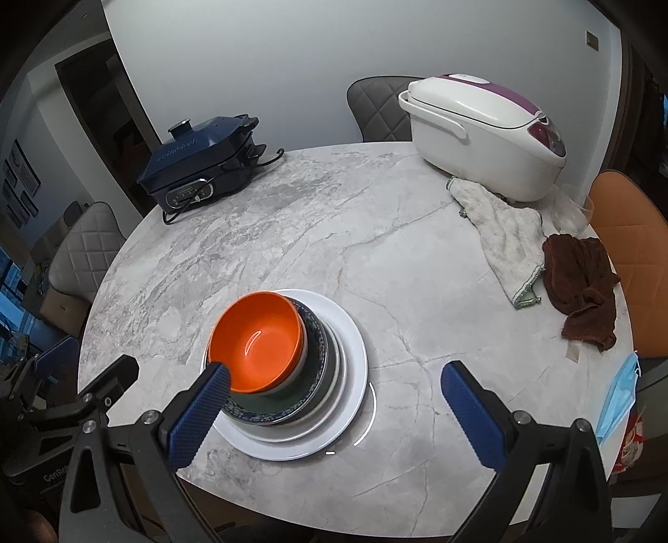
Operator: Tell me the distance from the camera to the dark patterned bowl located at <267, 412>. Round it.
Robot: 0.24 meters
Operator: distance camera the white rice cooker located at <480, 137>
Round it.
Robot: 0.31 meters
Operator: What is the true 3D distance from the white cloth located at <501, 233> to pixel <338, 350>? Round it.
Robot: 0.30 meters
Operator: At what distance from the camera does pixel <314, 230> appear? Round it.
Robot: 0.44 meters
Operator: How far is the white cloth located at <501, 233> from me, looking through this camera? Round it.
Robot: 0.33 meters
